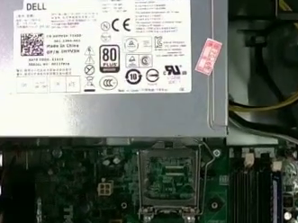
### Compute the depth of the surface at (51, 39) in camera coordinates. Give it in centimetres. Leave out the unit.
16.0

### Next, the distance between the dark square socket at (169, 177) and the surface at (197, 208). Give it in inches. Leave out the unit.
1.3

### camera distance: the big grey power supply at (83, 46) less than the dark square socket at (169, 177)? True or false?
true

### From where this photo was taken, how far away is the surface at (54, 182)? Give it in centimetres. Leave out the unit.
29.7

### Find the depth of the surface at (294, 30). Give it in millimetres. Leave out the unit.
306

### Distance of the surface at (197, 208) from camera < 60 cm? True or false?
true

